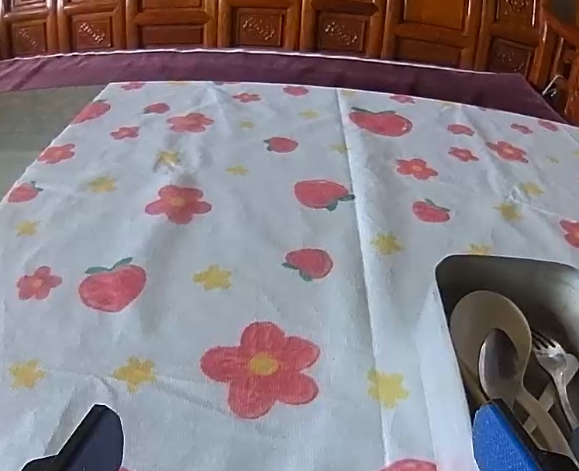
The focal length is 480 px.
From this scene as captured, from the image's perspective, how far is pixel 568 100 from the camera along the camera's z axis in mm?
1006

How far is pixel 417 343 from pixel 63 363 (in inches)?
8.70

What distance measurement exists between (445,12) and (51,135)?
106.9 cm

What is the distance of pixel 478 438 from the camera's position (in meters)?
0.107

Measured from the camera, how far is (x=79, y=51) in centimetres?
122.7

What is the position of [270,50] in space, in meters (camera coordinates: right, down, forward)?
(-0.051, -0.483, 1.176)

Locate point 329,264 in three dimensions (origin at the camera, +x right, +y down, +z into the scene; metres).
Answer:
(0.029, 0.021, 0.349)

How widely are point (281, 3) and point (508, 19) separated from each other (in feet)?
2.056

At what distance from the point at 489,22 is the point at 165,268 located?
47.35 inches

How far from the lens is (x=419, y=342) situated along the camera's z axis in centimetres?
27.2

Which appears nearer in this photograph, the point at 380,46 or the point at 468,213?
the point at 468,213

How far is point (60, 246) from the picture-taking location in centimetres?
35.1

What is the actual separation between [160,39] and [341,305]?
1148mm

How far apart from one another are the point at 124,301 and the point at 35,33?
4.225 feet

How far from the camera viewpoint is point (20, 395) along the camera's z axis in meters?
0.240

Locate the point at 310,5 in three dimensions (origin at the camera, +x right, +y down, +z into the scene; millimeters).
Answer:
(52, -612, 1164)

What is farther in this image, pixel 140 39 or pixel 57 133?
pixel 140 39

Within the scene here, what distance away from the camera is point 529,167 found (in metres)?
0.512

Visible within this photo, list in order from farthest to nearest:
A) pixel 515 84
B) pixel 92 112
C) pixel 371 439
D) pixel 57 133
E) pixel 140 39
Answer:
pixel 140 39 > pixel 515 84 > pixel 92 112 > pixel 57 133 > pixel 371 439

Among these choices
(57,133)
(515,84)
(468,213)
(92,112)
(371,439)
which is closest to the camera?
(371,439)

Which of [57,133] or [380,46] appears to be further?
[380,46]

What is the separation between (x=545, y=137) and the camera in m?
0.596

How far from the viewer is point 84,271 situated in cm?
32.9
